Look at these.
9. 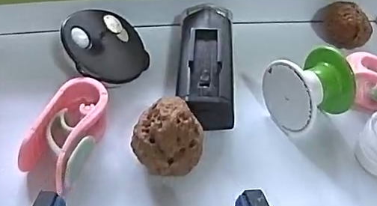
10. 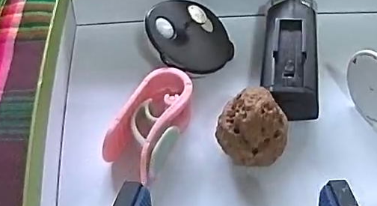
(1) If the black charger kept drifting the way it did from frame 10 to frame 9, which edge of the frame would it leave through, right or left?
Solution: left
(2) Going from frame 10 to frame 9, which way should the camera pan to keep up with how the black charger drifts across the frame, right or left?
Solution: left
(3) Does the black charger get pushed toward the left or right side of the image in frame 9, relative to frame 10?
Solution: left
